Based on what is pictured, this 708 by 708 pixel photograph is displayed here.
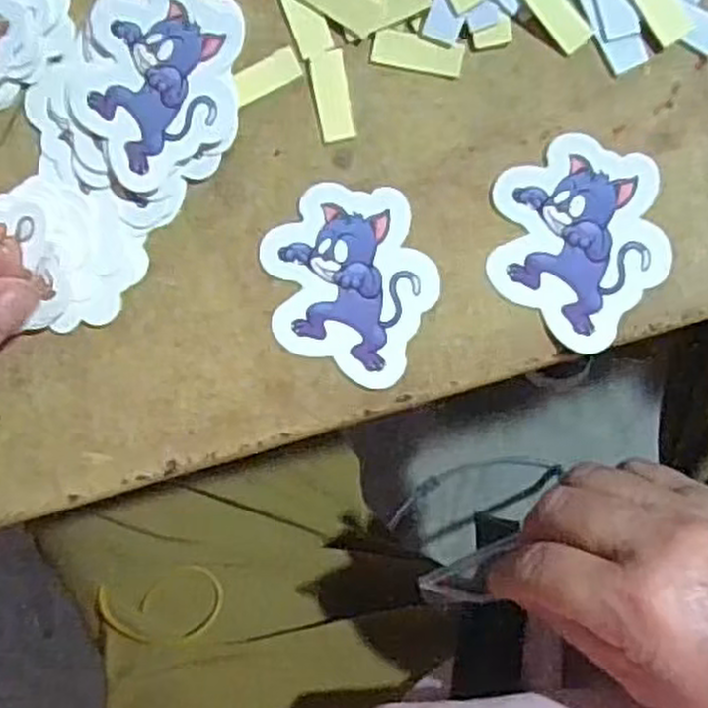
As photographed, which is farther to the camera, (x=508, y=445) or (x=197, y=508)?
(x=508, y=445)

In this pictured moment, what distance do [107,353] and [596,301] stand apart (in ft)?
0.51

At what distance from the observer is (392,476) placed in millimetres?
951

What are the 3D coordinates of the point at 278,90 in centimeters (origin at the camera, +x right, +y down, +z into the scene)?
(-2.4, -8.4, 24.5)

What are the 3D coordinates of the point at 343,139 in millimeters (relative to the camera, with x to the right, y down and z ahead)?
(-3, -68, 243)

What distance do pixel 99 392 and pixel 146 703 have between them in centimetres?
21.6

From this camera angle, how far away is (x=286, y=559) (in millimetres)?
406

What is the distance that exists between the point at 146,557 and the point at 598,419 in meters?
0.67

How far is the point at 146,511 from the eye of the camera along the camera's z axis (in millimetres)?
392

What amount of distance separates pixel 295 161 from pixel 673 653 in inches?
7.73

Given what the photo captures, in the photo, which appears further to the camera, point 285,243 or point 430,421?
point 430,421

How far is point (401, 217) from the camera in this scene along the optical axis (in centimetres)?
24.1

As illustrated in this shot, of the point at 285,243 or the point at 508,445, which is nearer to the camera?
the point at 285,243

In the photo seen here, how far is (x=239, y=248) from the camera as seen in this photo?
247 mm

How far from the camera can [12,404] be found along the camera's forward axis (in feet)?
0.82

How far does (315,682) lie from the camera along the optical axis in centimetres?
38.1

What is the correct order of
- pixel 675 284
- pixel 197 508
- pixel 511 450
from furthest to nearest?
pixel 511 450 → pixel 197 508 → pixel 675 284

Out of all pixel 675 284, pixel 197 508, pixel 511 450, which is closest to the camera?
pixel 675 284

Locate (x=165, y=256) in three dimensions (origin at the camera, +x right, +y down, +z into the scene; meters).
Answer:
(-0.061, -0.032, 0.248)

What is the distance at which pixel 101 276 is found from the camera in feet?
0.81

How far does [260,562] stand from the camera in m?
0.40

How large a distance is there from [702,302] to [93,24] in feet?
0.69

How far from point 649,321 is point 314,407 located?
106 mm
